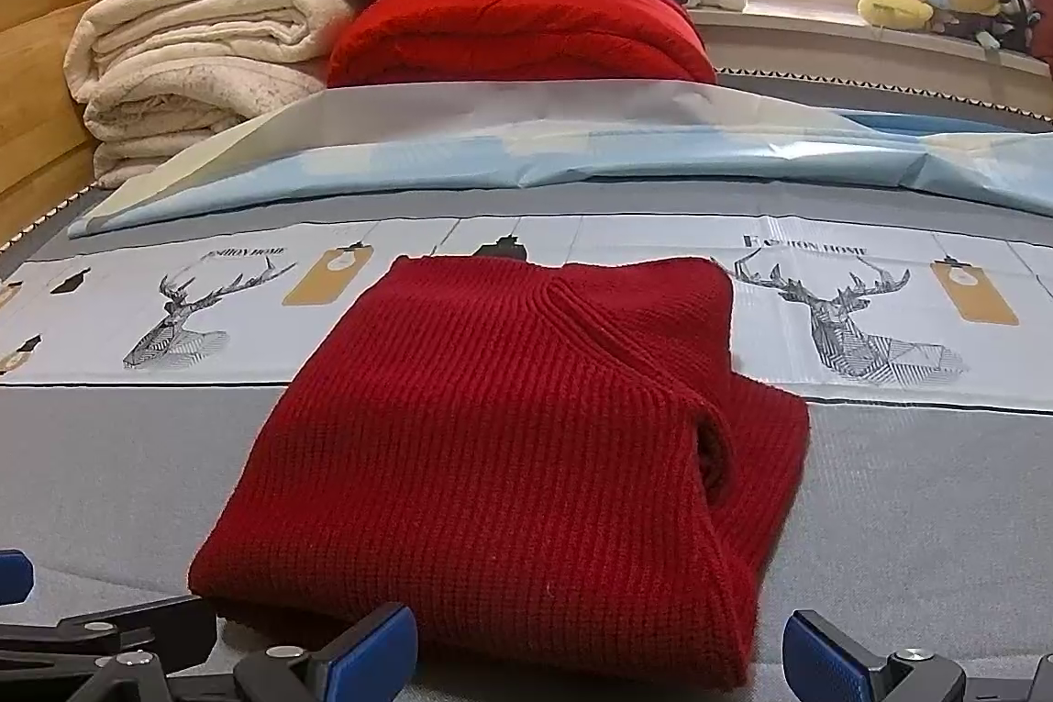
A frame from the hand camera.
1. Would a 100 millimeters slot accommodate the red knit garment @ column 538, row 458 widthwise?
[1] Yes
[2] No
2
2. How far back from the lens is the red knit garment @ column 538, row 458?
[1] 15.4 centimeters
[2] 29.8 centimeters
2
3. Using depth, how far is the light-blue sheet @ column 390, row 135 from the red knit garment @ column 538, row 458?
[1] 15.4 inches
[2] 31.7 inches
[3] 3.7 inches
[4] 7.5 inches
2
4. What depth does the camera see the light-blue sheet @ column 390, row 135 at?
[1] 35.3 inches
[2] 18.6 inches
1
